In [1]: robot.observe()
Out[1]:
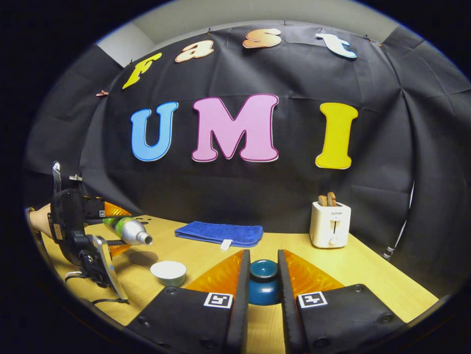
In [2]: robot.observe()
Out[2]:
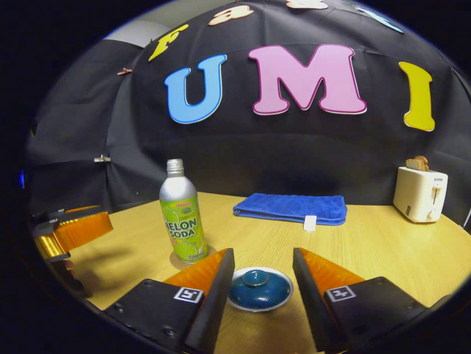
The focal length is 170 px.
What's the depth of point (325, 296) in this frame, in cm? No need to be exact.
5

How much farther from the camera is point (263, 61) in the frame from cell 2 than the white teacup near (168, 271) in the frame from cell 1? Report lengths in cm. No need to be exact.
19

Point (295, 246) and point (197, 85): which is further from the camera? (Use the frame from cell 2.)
point (197, 85)

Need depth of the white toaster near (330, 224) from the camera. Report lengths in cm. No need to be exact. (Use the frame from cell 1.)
44

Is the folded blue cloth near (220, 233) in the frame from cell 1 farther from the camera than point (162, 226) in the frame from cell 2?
yes

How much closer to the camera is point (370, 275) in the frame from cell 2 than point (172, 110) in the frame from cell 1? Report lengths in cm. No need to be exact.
60

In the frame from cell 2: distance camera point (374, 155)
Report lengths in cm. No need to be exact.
39

